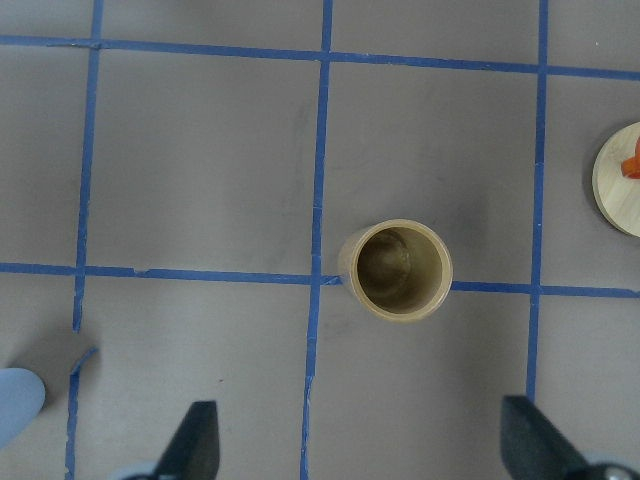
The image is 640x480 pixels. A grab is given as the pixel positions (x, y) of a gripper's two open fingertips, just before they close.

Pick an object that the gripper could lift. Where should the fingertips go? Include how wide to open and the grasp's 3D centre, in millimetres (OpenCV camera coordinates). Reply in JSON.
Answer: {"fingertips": [[374, 221], [382, 305]], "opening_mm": 90, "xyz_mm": [56, 28, 492]}

